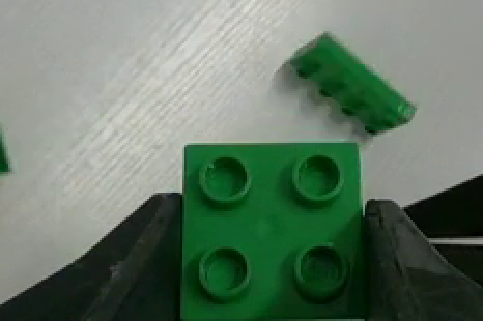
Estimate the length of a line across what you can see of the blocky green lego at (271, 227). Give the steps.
Real size ≈ 3.0 cm
Opposite edges: (270, 146), (273, 320)
Size in pixels = √((273 - 270)² + (320 - 146)²) = 174 px
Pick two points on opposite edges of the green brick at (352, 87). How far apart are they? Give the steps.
Real size ≈ 6.4 cm
Opposite edges: (306, 48), (397, 125)
Size in pixels = √((397 - 306)² + (125 - 48)²) = 119 px
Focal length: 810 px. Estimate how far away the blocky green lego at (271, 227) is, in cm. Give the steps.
Distance from the camera = focal length · real size / size in pixels = 810 · 3.0 / 174 = 14.0 cm
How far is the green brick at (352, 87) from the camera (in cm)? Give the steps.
Distance from the camera = focal length · real size / size in pixels = 810 · 6.4 / 119 = 43.6 cm
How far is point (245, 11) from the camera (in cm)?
42.9
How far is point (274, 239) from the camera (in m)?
0.14
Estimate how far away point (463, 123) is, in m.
0.46
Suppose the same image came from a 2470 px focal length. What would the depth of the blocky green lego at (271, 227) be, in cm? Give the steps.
Distance from the camera = focal length · real size / size in pixels = 2470 · 3.0 / 174 = 42.6 cm
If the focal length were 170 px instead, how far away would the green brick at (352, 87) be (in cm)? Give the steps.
Distance from the camera = focal length · real size / size in pixels = 170 · 6.4 / 119 = 9.1 cm
